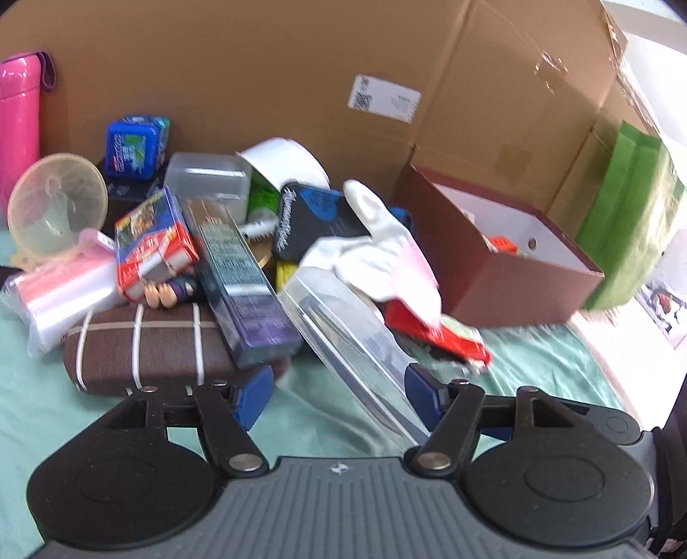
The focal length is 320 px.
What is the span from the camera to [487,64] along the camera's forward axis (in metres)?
0.28

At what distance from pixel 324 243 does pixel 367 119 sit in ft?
0.57

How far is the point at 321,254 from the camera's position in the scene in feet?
0.74

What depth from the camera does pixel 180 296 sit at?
182 millimetres

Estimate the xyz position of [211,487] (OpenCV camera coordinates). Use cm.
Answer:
(-2.5, 3.8, 5.0)

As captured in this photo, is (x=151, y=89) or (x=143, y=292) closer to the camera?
(x=143, y=292)

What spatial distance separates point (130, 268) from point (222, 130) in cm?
18.4

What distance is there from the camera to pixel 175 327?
17.0cm

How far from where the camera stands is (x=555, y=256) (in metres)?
0.43

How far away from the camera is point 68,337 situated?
138 millimetres

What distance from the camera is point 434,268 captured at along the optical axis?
0.32 meters

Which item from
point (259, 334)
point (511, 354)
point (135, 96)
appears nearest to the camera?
point (259, 334)

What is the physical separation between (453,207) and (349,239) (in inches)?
4.64

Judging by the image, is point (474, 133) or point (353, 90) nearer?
point (353, 90)

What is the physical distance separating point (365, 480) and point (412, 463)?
1.2 centimetres

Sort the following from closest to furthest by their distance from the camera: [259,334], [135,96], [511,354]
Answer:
[259,334]
[135,96]
[511,354]

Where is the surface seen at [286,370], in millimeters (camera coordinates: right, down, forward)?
(-35, 50, 199)

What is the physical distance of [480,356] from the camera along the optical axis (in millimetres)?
250

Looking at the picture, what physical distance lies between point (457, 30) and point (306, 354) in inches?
14.47

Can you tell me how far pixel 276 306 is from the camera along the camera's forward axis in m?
0.18

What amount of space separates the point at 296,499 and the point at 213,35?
1.113ft

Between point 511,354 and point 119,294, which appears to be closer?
point 119,294

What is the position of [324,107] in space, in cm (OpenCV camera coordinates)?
(-1.6, -19.2, 29.1)
